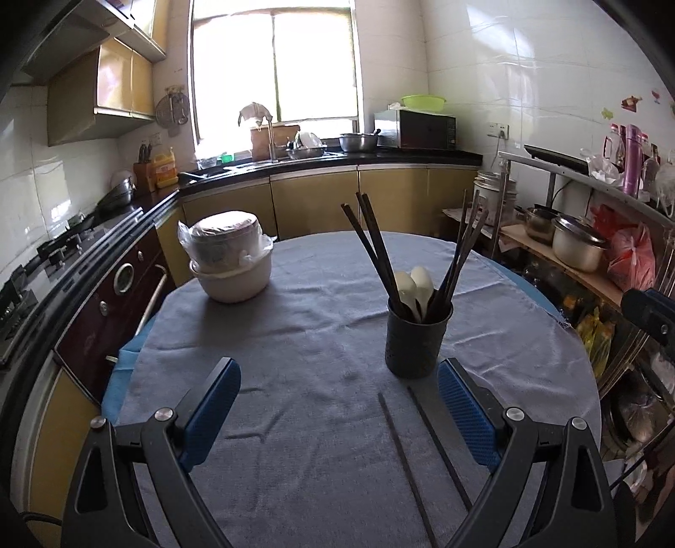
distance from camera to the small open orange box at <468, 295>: No small open orange box visible.
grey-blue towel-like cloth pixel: <269, 485>
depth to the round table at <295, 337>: 41.2 cm.
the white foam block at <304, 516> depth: Not in frame.
